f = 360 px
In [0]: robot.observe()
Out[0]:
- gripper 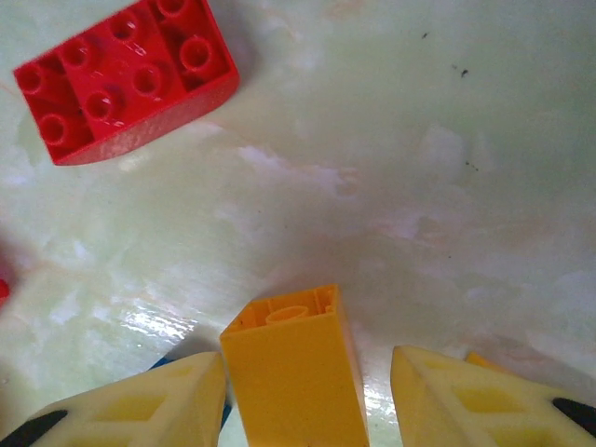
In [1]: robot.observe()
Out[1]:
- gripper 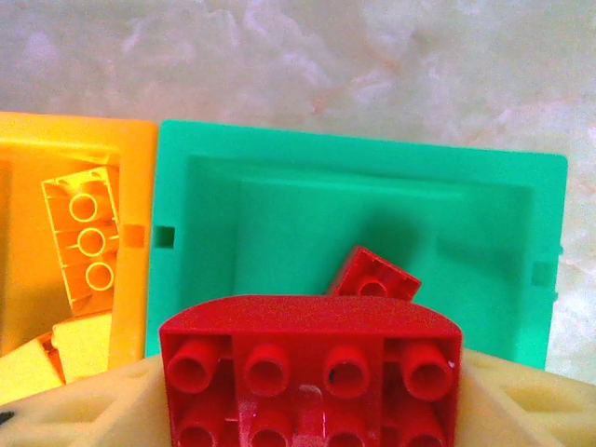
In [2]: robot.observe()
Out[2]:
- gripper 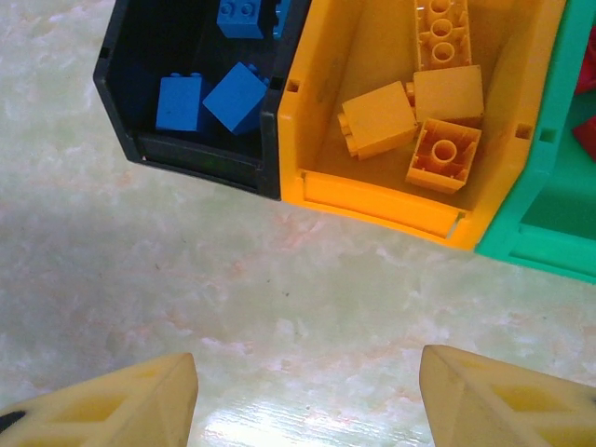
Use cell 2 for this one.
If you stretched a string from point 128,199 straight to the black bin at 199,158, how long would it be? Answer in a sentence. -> Between point 128,199 and the black bin at 199,158, the distance is 94 mm.
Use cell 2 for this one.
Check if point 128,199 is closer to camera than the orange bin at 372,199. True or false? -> false
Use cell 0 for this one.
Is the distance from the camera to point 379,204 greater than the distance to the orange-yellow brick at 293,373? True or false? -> true
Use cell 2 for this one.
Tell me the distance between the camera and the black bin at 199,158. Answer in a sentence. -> The black bin at 199,158 lies at roughly 240 mm from the camera.
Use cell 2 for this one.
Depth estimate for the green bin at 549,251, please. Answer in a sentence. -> The green bin at 549,251 appears at a camera distance of 193 mm.
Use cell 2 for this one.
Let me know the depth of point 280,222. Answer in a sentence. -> Point 280,222 lies at roughly 267 mm from the camera.
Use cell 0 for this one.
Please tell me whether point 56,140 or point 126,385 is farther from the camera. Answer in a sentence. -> Between point 126,385 and point 56,140, the one that lies farther from the camera is point 56,140.
